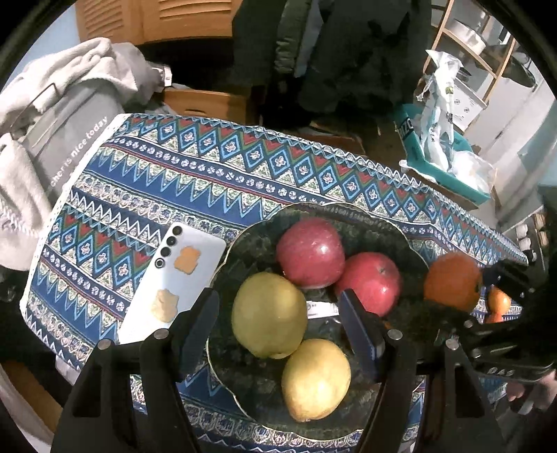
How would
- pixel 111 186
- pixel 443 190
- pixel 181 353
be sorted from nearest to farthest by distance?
pixel 181 353 → pixel 111 186 → pixel 443 190

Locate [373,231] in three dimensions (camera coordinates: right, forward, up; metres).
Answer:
(0.108, 0.223, 0.004)

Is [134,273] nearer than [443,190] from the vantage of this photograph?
Yes

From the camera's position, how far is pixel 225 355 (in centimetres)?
18.1

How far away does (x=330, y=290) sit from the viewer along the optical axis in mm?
231

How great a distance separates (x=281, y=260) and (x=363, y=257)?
0.08 metres

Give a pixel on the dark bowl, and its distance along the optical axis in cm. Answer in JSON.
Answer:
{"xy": [366, 216], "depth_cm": 22.7}

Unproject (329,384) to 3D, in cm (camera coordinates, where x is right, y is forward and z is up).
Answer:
(4.2, 13.6, -11.9)

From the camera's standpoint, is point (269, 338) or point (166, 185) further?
point (166, 185)

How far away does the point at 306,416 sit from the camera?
0.13 meters

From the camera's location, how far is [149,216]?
0.23 meters

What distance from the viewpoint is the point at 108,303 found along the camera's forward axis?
182 mm

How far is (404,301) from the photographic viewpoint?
21.2 cm

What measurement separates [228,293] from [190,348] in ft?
0.45

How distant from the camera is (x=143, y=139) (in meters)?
0.25

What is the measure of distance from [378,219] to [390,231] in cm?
2.0

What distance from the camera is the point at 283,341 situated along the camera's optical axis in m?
0.16

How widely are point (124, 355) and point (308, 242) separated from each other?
0.16 metres
